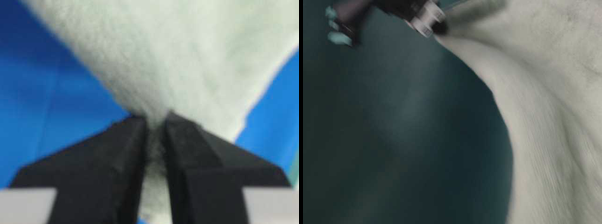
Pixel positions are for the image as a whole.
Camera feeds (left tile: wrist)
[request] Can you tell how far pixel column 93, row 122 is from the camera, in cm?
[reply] Close to 28.7 cm.
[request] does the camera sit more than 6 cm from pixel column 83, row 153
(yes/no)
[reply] yes
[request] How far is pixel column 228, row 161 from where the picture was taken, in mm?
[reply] 101 mm from the camera.
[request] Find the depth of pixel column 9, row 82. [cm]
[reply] 27.4 cm from the camera.
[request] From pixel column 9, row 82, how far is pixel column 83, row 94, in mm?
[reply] Just about 54 mm.
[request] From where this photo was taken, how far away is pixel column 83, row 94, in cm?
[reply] Looks like 28.3 cm.
